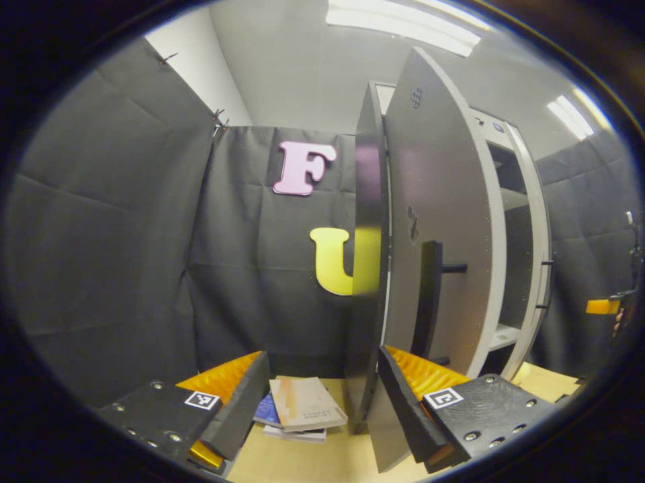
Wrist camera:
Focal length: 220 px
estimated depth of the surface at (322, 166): 37.7 inches
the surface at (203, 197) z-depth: 31.4 inches
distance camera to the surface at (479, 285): 5.3 inches
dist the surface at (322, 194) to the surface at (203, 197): 20.7 inches
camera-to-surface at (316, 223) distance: 35.5 inches
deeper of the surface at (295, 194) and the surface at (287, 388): the surface at (295, 194)
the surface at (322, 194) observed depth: 36.8 inches
